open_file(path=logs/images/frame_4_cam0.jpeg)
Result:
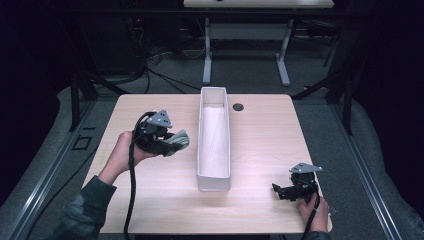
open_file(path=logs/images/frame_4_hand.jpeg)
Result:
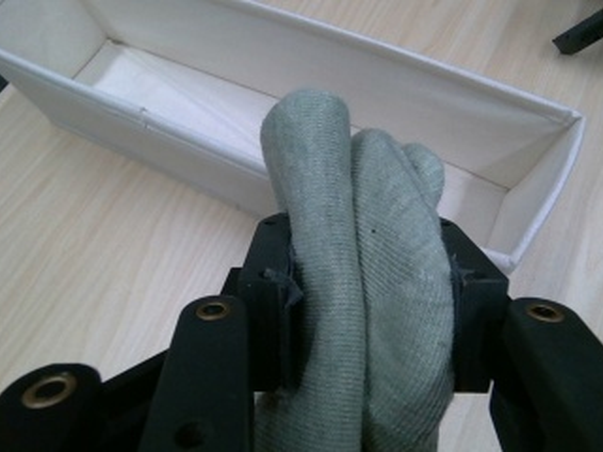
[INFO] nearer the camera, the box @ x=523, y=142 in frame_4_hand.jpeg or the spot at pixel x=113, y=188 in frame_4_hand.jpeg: The box @ x=523, y=142 in frame_4_hand.jpeg.
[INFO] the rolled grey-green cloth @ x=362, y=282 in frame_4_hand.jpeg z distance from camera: 8.5 cm.
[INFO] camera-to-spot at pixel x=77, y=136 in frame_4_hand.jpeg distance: 37.5 cm.
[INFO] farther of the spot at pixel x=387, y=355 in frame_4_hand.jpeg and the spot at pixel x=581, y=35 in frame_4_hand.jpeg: The spot at pixel x=581, y=35 in frame_4_hand.jpeg.
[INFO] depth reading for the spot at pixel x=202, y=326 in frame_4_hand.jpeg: 6.8 cm.
